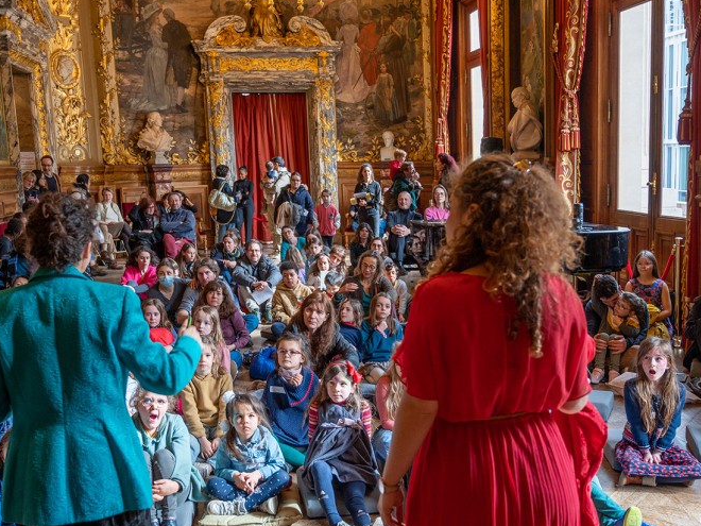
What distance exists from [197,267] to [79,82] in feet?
25.5

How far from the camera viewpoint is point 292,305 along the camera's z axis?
6.43 metres

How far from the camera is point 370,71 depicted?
1313cm

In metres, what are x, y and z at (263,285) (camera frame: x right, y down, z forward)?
(-0.94, 0.24, 6.84)

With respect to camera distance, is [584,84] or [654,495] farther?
[584,84]

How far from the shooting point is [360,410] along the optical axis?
11.9ft

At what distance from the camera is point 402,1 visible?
12.9 metres

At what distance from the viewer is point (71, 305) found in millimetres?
1677

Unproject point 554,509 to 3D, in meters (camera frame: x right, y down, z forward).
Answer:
(0.50, 0.60, 1.58)

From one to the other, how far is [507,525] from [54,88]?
471 inches

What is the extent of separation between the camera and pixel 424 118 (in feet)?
43.6

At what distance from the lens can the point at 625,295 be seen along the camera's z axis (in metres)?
5.01

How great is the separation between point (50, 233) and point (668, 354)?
10.3ft

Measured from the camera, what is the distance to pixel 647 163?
24.5ft

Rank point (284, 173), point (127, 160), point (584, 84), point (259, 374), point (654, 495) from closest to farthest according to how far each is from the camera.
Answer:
point (654, 495), point (259, 374), point (584, 84), point (284, 173), point (127, 160)

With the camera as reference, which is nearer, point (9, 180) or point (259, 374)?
point (259, 374)

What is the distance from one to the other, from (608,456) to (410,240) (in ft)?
18.2

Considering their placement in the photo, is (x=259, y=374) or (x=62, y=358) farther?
(x=259, y=374)

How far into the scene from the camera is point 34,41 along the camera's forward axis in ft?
33.0

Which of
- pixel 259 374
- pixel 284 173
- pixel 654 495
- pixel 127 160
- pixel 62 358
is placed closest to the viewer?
pixel 62 358

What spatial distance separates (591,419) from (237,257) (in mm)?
5814

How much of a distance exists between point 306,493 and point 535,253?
2438 millimetres

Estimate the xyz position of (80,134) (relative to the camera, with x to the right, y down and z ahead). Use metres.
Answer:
(-5.17, -2.46, 11.83)
